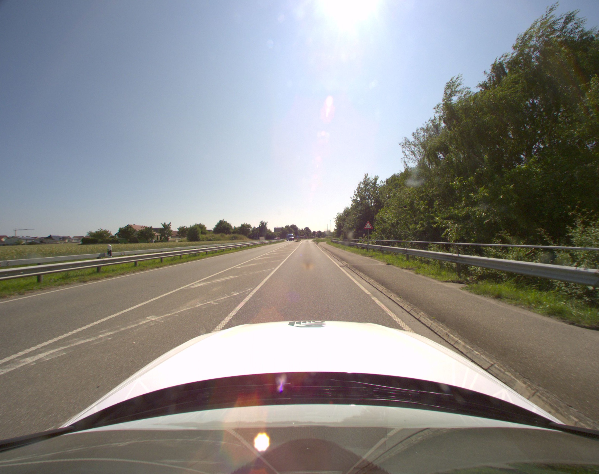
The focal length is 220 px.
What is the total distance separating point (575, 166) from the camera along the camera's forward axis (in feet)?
25.6

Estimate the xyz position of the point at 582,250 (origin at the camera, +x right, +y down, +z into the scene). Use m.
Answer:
(5.58, 0.30, 4.49)

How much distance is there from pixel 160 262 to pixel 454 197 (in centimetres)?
2089

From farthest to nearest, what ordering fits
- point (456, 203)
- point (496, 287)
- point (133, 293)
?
1. point (456, 203)
2. point (133, 293)
3. point (496, 287)

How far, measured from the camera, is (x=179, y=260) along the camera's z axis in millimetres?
14162

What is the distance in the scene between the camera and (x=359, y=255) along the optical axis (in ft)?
57.5

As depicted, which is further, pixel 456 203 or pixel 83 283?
pixel 456 203

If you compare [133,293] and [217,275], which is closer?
[133,293]

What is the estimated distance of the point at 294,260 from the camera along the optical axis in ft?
49.2

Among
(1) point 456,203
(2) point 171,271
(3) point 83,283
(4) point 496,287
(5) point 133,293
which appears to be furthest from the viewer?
(1) point 456,203

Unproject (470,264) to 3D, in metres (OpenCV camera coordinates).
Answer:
(5.28, 0.90, 7.09)

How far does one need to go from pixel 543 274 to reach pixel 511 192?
3.81 meters

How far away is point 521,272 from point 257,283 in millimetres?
7147

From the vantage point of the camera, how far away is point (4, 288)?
6.59 m

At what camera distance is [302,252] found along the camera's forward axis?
76.6 ft

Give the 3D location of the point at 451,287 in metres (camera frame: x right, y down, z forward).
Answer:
(4.06, 1.41, 6.16)

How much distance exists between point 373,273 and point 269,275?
4.07 meters

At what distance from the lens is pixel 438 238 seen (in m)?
13.9

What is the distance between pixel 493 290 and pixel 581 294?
154 cm

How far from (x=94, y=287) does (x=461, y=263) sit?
467 inches

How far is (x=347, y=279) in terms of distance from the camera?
26.0 feet

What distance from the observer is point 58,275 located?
9.12 meters

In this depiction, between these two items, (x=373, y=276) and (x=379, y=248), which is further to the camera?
(x=379, y=248)
